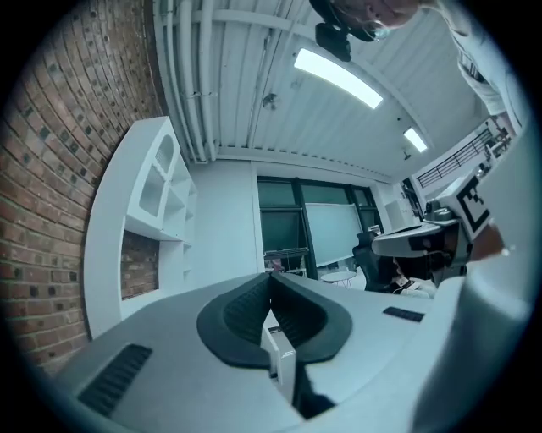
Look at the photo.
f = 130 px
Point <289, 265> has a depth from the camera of 1.99 m.
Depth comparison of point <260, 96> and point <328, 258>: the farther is point <328, 258>.
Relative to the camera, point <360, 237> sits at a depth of 1.27 m.
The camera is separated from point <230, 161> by 1.98 m.
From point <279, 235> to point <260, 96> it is 2.03 m.
